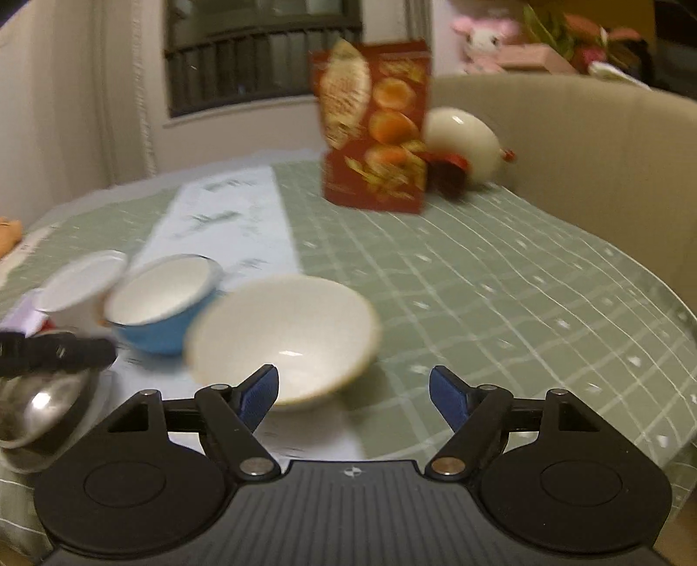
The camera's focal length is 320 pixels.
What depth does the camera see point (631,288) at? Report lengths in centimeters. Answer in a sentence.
It's 36 cm away.

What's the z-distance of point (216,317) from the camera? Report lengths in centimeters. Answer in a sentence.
It's roughly 27 cm from the lens.

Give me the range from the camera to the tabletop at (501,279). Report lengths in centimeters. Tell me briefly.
About 40 cm from the camera.

